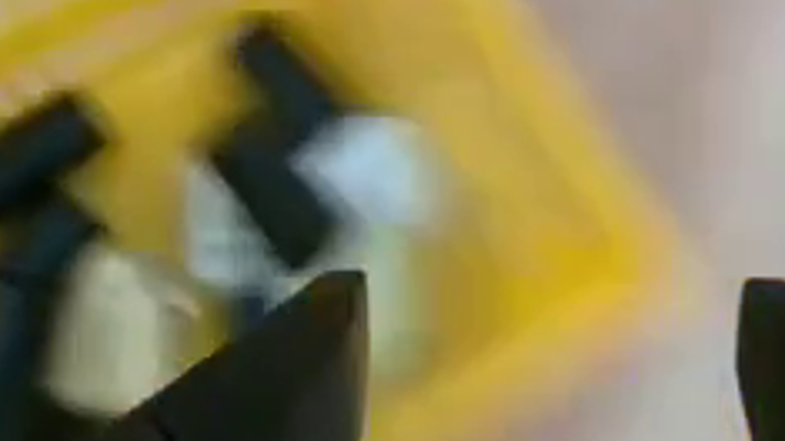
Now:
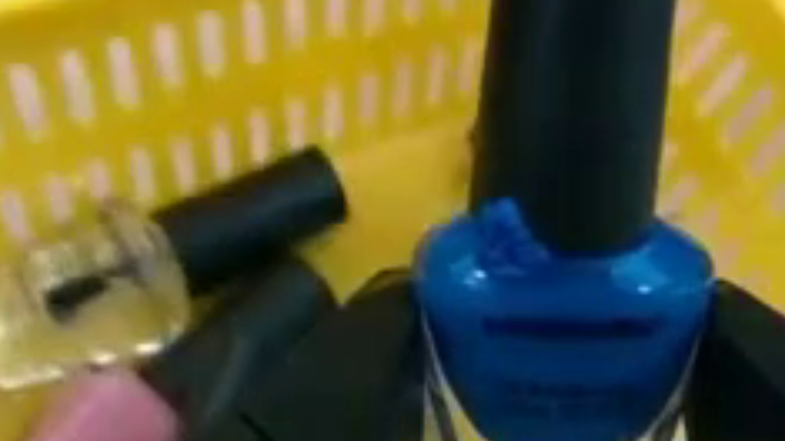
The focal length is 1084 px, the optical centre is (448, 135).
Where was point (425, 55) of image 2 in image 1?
out of view
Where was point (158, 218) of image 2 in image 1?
out of view
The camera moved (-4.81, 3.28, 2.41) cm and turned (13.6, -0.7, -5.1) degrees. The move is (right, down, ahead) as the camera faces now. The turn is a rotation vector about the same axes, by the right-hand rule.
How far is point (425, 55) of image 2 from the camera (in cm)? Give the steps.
Same point in image 1: out of view, so can't triangulate
Depth ≈ 19.4 cm
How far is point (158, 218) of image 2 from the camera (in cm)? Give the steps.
Same point in image 1: out of view, so can't triangulate
Depth ≈ 17.7 cm
